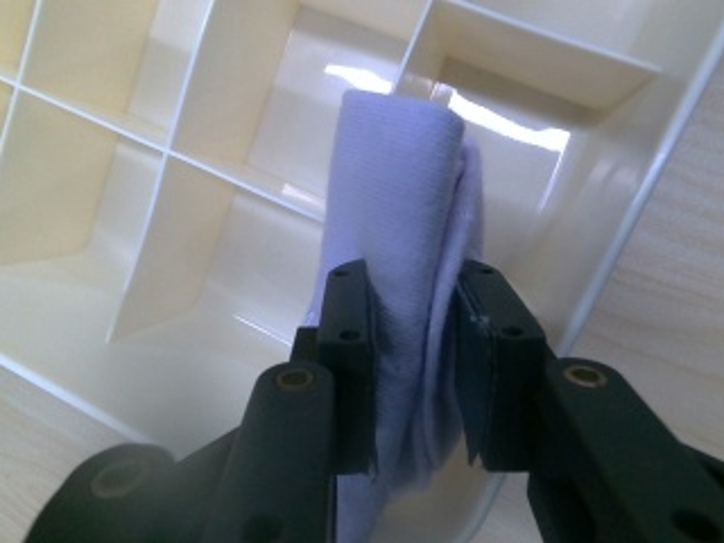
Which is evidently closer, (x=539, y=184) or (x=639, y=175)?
(x=639, y=175)

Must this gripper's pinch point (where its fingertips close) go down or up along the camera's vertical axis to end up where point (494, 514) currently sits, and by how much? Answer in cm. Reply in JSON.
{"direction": "down", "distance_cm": 8.4}

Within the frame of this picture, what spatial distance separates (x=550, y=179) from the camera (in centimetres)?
16.5

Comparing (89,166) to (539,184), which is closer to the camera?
(539,184)

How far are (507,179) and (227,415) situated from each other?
11.9cm

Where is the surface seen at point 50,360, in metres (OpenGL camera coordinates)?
(-0.086, -0.025, -0.135)

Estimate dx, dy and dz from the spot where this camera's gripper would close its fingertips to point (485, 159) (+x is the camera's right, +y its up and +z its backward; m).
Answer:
(0.033, 0.047, -0.057)

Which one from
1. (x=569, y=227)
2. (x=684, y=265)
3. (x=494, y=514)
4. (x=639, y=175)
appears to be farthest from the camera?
(x=494, y=514)

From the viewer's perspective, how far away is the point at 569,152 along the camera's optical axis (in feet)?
0.536

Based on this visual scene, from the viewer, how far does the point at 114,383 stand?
0.137 meters

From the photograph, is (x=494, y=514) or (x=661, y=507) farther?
(x=494, y=514)

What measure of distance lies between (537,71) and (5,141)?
168 mm

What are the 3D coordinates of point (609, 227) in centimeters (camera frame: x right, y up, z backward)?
(5.0, 0.9, -9.8)

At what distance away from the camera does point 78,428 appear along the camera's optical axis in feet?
0.735

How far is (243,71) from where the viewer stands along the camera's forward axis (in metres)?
0.161

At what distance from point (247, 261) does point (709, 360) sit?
0.166 metres

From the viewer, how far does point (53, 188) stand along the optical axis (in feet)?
0.597

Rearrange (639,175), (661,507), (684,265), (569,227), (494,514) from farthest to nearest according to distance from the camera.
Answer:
(494,514), (684,265), (569,227), (639,175), (661,507)

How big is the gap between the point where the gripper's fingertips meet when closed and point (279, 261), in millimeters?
89

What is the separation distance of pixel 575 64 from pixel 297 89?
96 mm

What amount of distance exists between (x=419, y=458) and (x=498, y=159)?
0.109m

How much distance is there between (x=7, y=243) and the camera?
173mm

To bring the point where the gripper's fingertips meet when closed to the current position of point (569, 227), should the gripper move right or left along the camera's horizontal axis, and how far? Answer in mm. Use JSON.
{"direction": "right", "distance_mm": 48}

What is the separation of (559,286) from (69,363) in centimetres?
13.4

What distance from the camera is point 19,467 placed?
235 mm

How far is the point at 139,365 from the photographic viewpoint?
0.150m

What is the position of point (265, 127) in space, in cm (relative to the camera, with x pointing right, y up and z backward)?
(-3.6, 5.4, -18.4)
